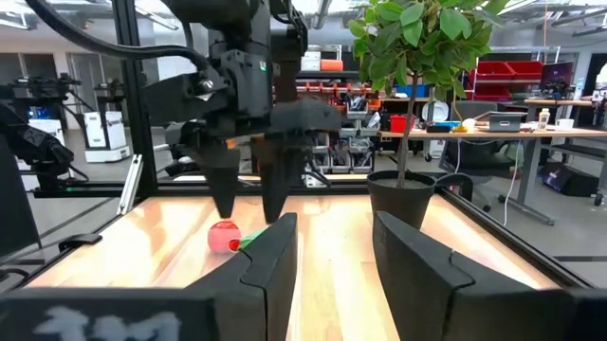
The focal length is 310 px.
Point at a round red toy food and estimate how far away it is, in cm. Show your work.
Pixel: (224, 232)
Opposite edges: (208, 236), (240, 236)
Size in the image = 240 - 208 = 32 px
Real size ≈ 5.0 cm
Distance = focal length · real size / size in the image = 310 · 5.0 / 32 = 48.4 cm
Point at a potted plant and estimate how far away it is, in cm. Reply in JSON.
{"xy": [422, 37], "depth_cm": 39.2}
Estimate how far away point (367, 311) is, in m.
0.362
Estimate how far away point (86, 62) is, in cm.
432.7
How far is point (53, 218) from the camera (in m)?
2.573
